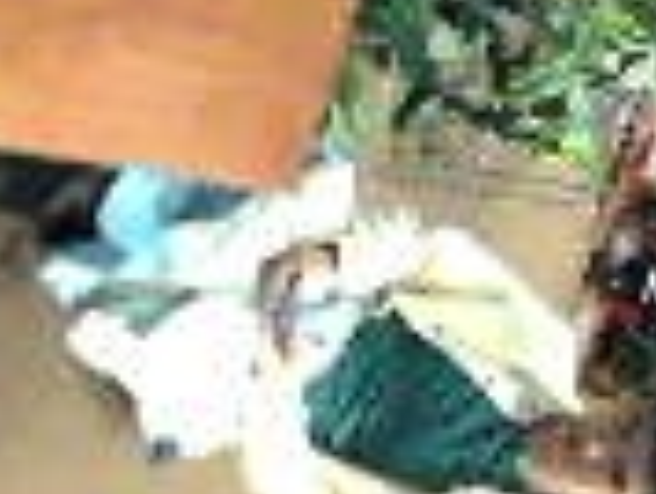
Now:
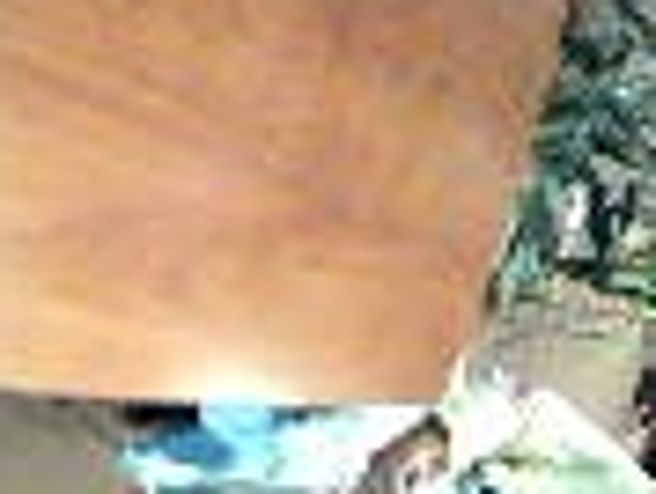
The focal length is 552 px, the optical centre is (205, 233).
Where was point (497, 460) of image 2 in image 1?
[402, 289]
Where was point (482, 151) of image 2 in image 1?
out of view
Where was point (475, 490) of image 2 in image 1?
[380, 314]
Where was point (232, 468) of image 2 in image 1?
[126, 266]
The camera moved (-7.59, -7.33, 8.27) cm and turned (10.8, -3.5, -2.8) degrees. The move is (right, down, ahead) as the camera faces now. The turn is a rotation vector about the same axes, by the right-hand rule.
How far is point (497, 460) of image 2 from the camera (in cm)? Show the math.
Match in image 1: (402, 289)
Lens distortion: too large to triangulate
Depth by eye ≈ 76.3 cm
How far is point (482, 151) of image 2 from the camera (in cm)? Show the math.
Match in image 1: out of view, so can't triangulate
Depth by eye ≈ 35.5 cm
